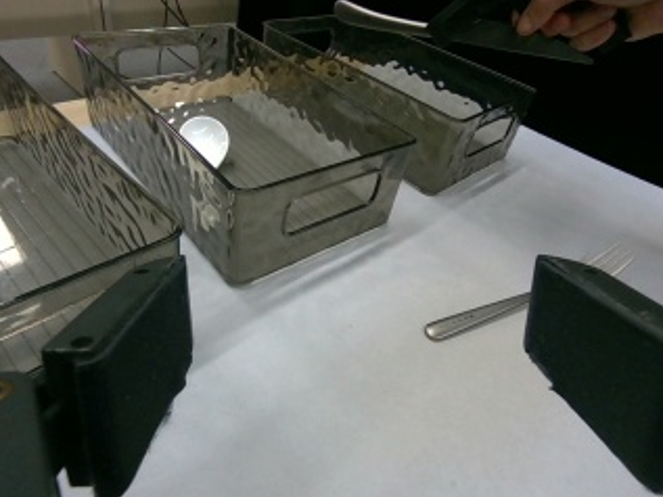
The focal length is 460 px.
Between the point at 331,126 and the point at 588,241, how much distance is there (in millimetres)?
253

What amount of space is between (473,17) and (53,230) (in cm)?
36.3

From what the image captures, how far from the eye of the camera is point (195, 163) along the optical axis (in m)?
0.271

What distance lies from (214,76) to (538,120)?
0.602m

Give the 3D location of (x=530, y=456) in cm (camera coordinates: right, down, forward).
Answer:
(10.5, 11.0, 24.0)

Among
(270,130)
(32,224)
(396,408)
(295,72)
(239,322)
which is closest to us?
(396,408)

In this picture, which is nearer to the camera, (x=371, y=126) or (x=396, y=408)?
(x=396, y=408)

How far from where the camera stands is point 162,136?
300 millimetres

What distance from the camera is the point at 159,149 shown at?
30.8cm

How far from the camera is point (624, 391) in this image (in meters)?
0.072

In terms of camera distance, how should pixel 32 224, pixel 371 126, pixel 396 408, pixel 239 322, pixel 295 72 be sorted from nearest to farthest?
pixel 396 408, pixel 239 322, pixel 32 224, pixel 371 126, pixel 295 72

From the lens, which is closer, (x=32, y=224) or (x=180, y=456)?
(x=180, y=456)

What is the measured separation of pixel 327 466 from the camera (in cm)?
21.7

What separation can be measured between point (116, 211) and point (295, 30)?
13.98 inches

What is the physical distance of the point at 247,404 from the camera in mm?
234

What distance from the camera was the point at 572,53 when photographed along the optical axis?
0.373 meters

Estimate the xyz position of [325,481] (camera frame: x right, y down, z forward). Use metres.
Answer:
(-0.003, 0.109, 0.211)

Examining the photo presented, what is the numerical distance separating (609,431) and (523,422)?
203 millimetres

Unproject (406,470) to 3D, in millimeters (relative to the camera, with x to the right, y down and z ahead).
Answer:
(37, 109, 222)

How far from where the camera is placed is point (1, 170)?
1.106 feet

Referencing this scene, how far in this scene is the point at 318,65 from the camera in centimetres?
45.0

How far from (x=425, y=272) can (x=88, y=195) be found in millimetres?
237
